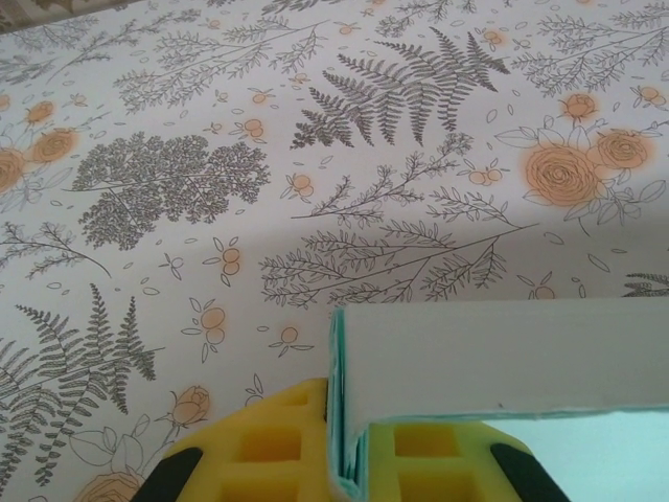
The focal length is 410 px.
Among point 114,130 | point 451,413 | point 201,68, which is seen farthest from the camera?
point 201,68

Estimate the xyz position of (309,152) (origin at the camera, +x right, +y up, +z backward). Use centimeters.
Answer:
(-1.8, 6.3, -26.0)

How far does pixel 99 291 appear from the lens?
230 millimetres

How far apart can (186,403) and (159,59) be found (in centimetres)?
25.8

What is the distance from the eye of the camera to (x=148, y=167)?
266 millimetres

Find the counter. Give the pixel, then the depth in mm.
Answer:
[157,272], 232 mm

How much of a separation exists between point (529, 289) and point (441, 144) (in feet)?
0.34

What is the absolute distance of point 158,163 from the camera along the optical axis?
26.7 centimetres

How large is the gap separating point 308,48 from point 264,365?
0.759 feet

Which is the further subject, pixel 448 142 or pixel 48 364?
pixel 448 142

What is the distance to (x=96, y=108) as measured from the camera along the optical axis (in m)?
0.29

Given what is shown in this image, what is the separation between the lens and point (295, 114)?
275 mm

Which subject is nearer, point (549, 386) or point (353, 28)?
point (549, 386)

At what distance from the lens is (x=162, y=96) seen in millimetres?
294

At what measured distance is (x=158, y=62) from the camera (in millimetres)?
311

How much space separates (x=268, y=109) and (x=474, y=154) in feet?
0.46

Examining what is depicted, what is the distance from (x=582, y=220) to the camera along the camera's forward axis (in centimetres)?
22.3

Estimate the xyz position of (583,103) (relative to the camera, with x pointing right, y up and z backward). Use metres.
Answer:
(0.158, 0.095, -0.259)
